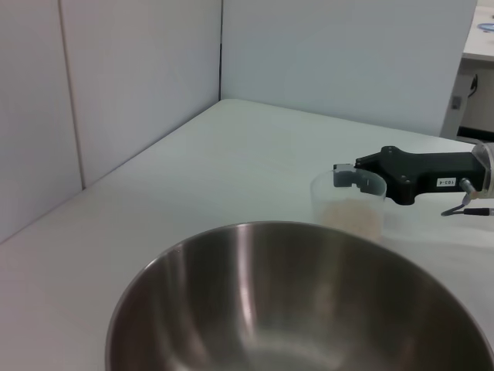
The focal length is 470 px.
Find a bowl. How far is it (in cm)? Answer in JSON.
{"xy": [293, 310], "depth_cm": 39.0}
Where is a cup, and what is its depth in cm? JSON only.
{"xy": [349, 207], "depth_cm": 46.7}
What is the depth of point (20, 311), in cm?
40.1
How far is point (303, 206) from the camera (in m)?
0.565
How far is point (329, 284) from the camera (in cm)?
38.7
